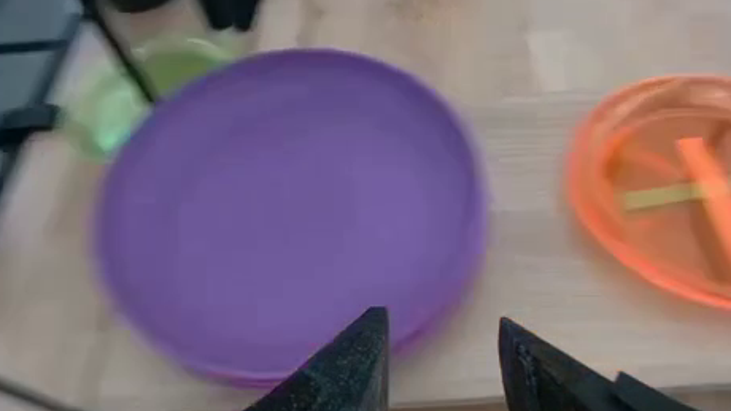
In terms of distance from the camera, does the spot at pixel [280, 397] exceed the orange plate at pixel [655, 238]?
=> Nope.
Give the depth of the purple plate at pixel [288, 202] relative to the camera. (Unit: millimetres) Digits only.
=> 281
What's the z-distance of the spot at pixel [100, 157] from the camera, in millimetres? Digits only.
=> 407
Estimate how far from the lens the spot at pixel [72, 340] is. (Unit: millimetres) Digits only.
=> 318
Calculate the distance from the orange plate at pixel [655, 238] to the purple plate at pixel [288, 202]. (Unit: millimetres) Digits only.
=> 194
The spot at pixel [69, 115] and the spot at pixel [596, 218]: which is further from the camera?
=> spot at pixel [69, 115]
